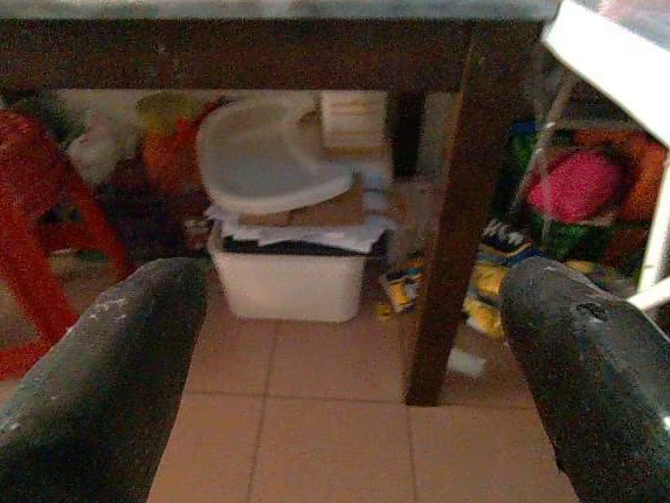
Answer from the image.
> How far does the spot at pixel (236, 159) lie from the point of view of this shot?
38.5 in
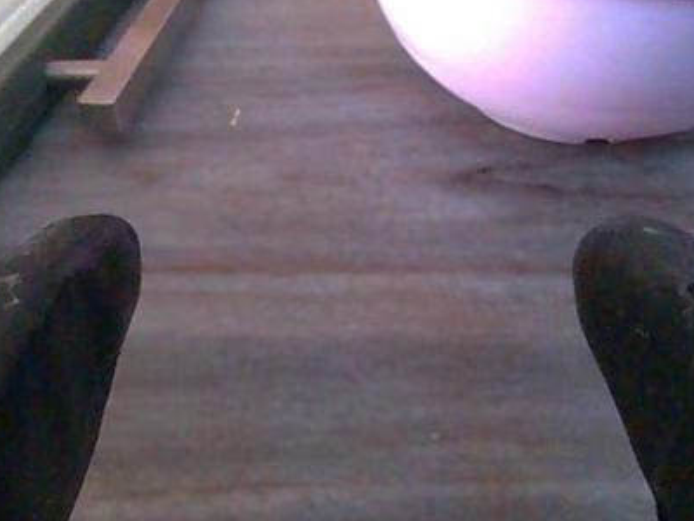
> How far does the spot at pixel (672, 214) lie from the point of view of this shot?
7.3 in
